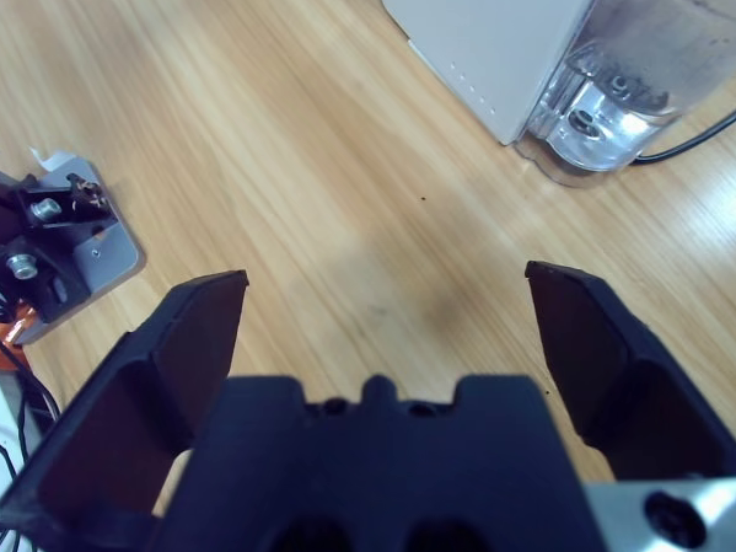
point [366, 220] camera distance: 27cm
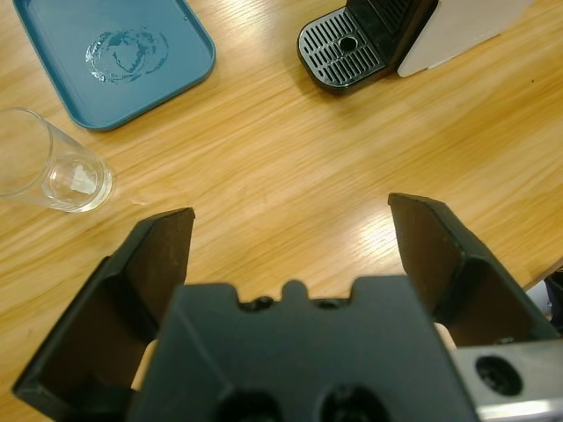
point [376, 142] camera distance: 29cm
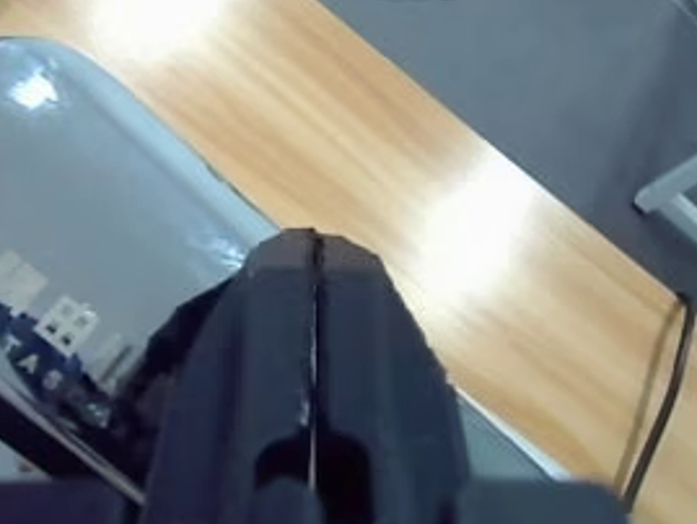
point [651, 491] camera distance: 45cm
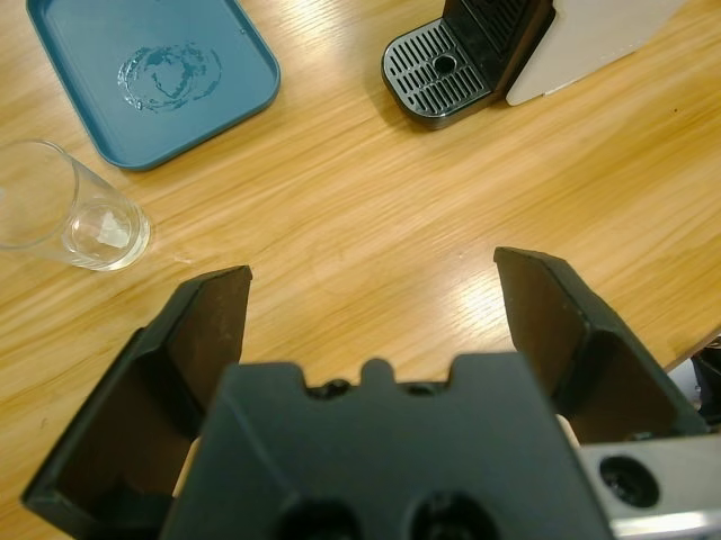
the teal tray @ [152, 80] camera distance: 30cm
